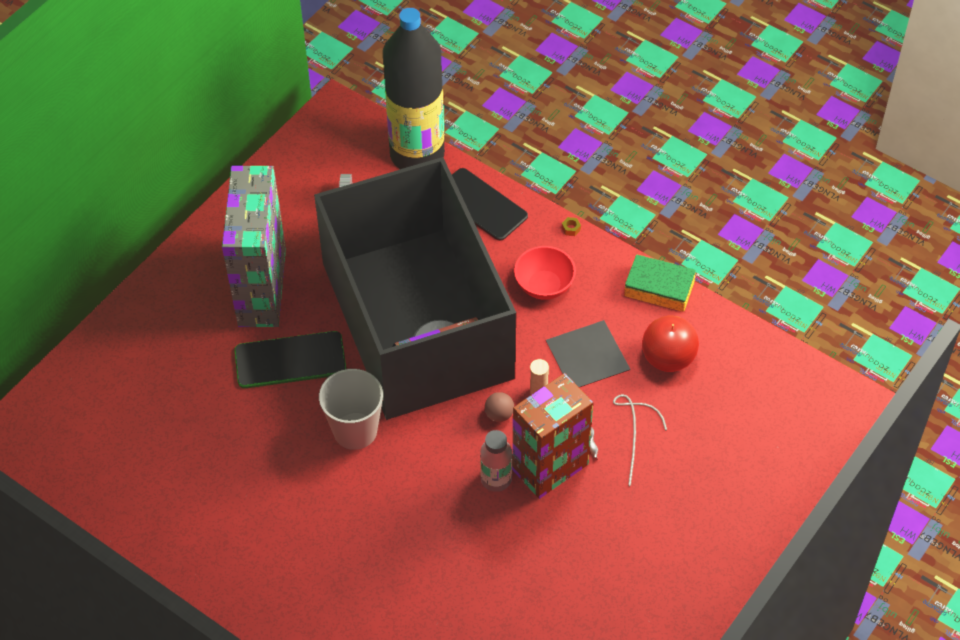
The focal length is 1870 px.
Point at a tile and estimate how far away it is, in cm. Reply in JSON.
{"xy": [588, 354], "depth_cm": 276.7}
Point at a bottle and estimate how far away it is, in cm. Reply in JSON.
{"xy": [413, 93], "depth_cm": 281.2}
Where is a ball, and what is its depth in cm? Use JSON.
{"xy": [499, 407], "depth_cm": 267.2}
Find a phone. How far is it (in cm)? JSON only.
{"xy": [489, 205], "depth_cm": 292.0}
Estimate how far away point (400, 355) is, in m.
2.59
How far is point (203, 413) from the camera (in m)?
2.72
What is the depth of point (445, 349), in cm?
261.5
